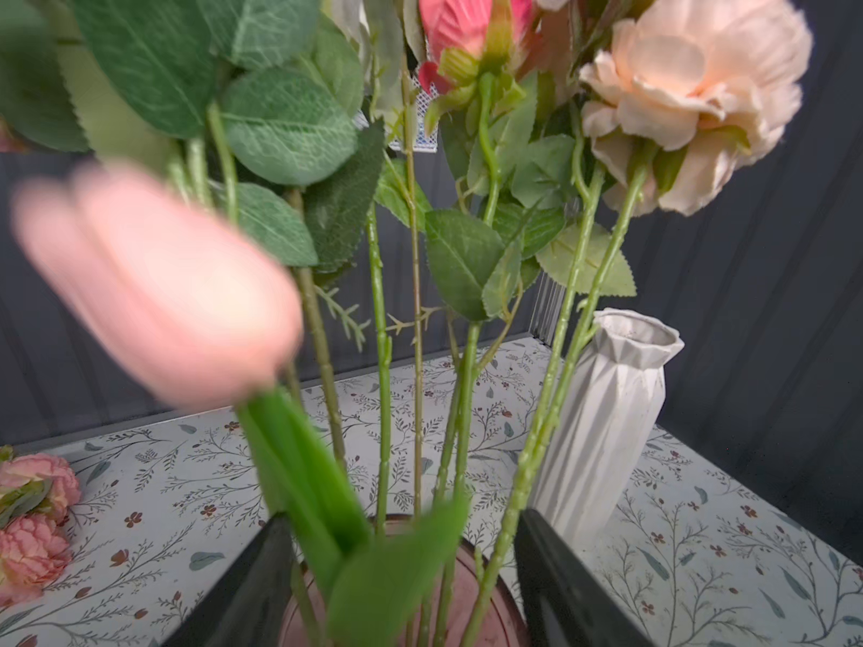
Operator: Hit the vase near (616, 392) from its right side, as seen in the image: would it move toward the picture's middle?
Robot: yes
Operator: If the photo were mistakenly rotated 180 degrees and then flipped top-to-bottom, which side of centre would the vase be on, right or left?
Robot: left
